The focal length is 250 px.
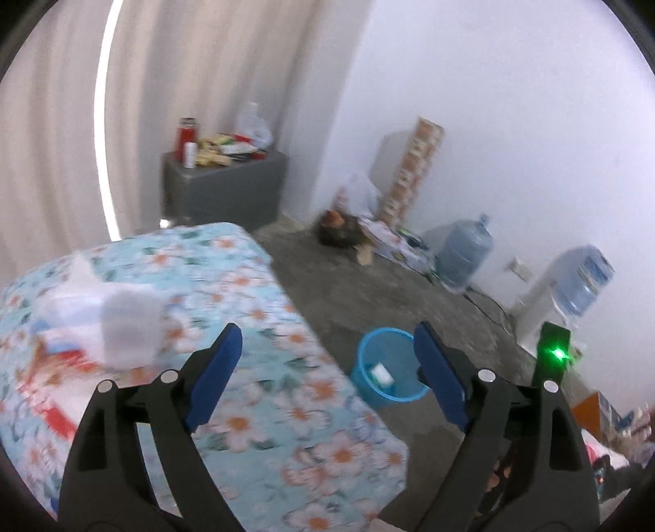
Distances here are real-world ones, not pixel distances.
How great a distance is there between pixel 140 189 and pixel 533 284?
219.8 centimetres

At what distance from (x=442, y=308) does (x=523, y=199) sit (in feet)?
2.639

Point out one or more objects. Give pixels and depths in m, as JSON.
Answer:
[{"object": "bed", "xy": [262, 360], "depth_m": 0.313}, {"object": "white trash", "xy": [123, 323], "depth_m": 0.167}]

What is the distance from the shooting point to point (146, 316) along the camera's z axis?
200 mm

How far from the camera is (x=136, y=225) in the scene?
0.889 m

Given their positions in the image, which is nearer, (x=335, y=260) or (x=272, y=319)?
(x=272, y=319)

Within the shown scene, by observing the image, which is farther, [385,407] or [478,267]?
[478,267]

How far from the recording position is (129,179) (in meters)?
0.758

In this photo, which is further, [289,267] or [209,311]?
[289,267]

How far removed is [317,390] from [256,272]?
0.233m

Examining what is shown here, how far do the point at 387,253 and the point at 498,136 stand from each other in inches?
38.24

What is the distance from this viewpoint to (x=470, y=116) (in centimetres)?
110.3

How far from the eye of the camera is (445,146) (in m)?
1.272

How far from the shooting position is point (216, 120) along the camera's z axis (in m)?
1.030

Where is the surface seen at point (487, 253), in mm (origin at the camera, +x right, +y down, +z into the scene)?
(897, -40, 1217)

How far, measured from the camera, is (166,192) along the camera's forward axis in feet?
3.116

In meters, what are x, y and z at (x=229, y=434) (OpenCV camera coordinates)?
(-0.113, 0.196, 0.215)

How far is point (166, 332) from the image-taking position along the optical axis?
0.285 m
